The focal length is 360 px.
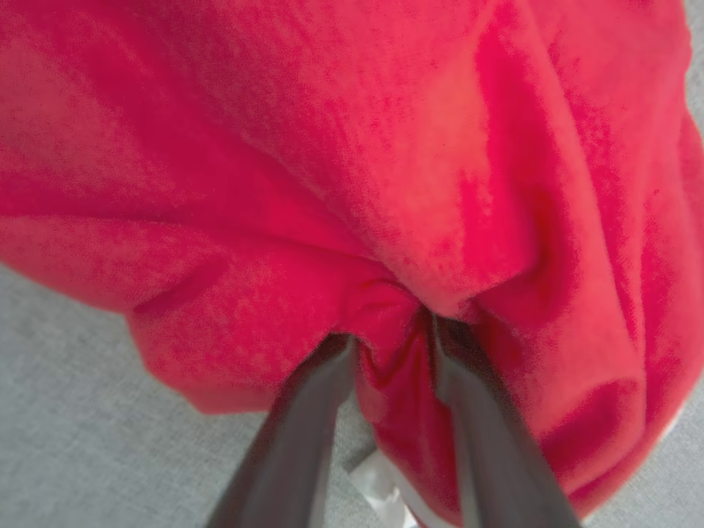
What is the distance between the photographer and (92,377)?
0.092 m

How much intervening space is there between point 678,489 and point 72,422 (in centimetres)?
26.3

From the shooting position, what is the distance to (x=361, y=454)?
0.380 feet

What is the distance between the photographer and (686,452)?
16.1 cm

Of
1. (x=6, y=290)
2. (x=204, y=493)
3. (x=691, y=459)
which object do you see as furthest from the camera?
(x=691, y=459)

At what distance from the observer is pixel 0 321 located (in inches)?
3.34

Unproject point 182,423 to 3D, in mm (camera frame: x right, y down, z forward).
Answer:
(-46, 43, 100)

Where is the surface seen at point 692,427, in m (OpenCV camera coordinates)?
(0.166, 0.080, 0.157)

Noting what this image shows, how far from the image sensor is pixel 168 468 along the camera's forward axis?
0.103 metres

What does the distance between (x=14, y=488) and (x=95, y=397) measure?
3.7 centimetres

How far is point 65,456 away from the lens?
9.7 centimetres

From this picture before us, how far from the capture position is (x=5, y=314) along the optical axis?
85mm

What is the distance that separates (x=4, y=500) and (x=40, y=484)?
12 millimetres

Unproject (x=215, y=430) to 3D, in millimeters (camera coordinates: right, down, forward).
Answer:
(-38, 46, 102)

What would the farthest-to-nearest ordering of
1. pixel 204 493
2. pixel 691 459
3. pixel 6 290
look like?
pixel 691 459
pixel 204 493
pixel 6 290

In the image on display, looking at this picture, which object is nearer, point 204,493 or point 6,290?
point 6,290

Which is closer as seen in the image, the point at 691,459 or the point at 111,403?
the point at 111,403

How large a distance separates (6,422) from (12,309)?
0.104 ft

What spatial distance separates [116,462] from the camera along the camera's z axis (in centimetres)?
10.0

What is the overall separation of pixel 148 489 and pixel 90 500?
16 mm

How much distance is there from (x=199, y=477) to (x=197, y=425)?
18mm

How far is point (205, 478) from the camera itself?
10.6cm
